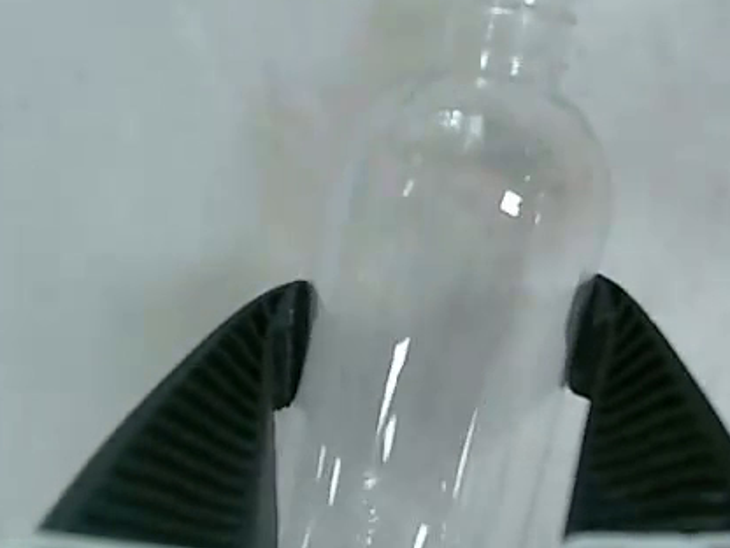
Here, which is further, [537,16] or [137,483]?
[537,16]

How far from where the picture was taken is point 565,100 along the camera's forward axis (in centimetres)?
13.1

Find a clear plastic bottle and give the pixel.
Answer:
(476, 155)

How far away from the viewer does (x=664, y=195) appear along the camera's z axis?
0.13 meters

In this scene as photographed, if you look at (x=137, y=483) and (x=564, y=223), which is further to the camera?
(x=564, y=223)

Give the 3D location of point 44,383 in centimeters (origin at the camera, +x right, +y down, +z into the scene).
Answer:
(-6.7, 2.3, 17.8)

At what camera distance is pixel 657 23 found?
0.404 feet

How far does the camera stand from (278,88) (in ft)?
0.48

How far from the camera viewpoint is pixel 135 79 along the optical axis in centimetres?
15.5

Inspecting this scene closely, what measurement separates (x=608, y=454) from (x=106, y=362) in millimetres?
112

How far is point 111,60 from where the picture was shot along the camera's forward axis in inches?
6.12

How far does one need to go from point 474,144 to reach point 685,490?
7.1 cm

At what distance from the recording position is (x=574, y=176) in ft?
0.44

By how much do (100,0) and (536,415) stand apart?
0.11 meters

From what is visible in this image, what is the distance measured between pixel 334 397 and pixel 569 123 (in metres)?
0.07

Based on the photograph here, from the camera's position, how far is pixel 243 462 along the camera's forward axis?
9.8cm

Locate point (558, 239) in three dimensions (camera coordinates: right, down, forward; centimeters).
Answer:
(3.4, -0.6, 13.8)

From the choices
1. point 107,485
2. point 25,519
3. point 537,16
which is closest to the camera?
point 107,485
